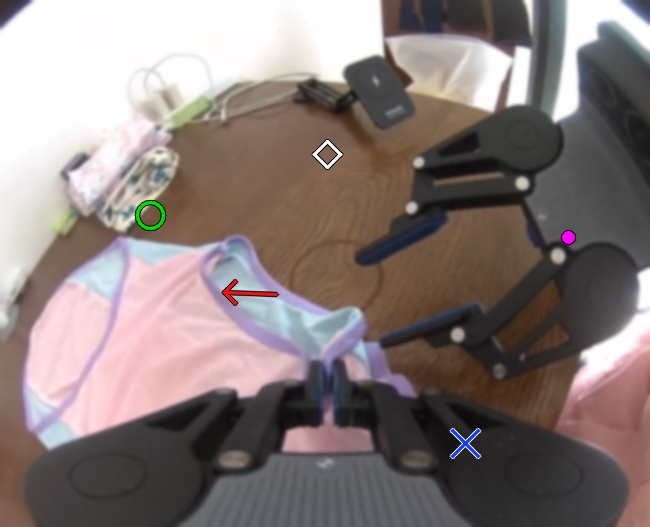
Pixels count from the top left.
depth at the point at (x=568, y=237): 10.8 centimeters
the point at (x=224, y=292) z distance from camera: 26.0 centimeters
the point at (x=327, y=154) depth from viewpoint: 35.7 centimeters
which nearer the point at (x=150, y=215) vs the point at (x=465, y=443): the point at (x=465, y=443)
